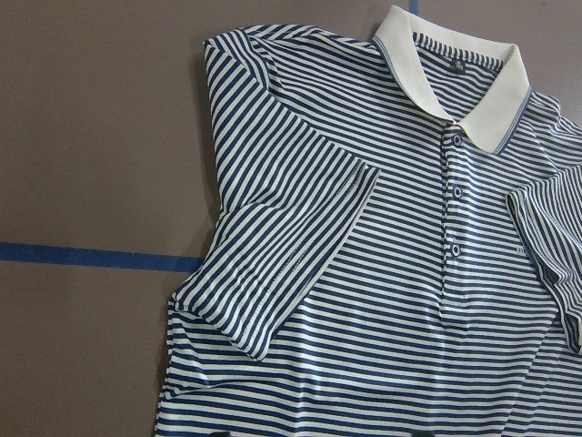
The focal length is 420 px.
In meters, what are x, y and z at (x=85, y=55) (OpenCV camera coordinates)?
(-0.131, -0.105, 0.269)

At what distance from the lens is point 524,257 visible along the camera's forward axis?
390 mm

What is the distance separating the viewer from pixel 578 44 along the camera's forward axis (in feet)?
1.609

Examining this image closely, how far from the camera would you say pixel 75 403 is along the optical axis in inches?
9.25

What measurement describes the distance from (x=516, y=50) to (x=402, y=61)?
14.9cm

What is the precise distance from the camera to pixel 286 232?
0.291 m

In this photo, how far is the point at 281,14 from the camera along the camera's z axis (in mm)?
336

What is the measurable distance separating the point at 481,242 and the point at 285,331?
19.7cm

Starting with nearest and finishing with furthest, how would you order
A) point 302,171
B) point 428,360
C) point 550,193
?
point 302,171 < point 428,360 < point 550,193

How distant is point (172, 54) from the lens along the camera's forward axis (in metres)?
0.291

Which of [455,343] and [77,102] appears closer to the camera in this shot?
[77,102]

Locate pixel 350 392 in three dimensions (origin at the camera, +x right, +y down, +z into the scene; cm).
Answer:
(4.1, 12.0, 29.7)

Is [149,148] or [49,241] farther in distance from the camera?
[149,148]

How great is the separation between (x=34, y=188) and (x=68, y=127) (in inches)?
1.70

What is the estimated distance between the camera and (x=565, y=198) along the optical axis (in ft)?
1.393

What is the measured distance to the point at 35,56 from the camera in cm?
25.8

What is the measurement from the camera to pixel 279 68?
1.036 ft

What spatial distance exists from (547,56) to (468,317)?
12.47 inches

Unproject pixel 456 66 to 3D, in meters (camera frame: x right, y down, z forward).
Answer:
(0.154, -0.144, 0.394)

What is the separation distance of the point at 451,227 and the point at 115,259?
0.262 m

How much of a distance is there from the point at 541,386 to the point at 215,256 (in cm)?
30.7

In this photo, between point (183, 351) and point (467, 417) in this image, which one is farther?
point (467, 417)

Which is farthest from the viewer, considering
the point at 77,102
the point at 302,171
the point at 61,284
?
the point at 302,171
